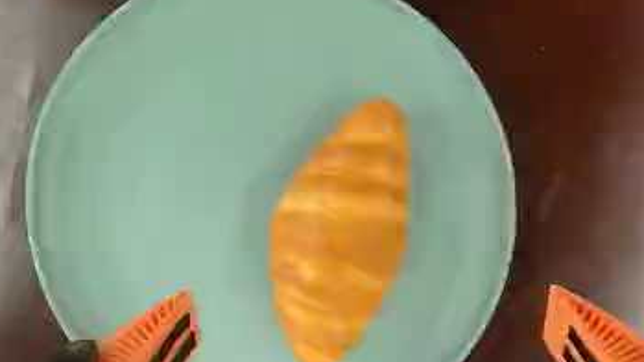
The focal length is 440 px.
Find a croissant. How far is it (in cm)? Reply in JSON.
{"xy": [342, 215], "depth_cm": 20.1}
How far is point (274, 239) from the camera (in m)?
0.214
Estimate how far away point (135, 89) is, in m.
0.228
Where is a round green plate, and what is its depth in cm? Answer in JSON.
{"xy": [178, 126], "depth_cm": 22.9}
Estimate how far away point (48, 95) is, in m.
0.223
